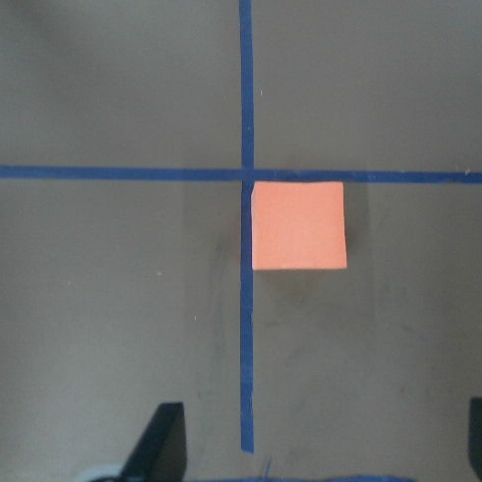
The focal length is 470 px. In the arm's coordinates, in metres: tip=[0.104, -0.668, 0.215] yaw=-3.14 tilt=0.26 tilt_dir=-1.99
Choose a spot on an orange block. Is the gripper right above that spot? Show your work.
Orange block: pixel (297, 216)
Where the gripper would land: (278, 352)
Gap right in the image ≈ 0.010 m
Gap up in the image ≈ 0.098 m
Image right, in the arm's axes = (cos(yaw), sin(yaw)) = (cos(-3.14), sin(-3.14)) = (-1.000, -0.002)
Image up, in the arm's axes = (-sin(yaw), cos(yaw)) = (0.002, -1.000)
Move = gap right * image right + gap up * image up = 0.010 * (-1.000, -0.002) + 0.098 * (0.002, -1.000) = (-0.010, -0.098) m
New position = tip + move = (0.104, -0.668) + (-0.010, -0.098) = (0.094, -0.766) m
Length of the move = sqrt((-0.010)^2 + (-0.098)^2) = 0.099 m
Lined up (within 0.02 m)? 0.099 >= 0.02, so no
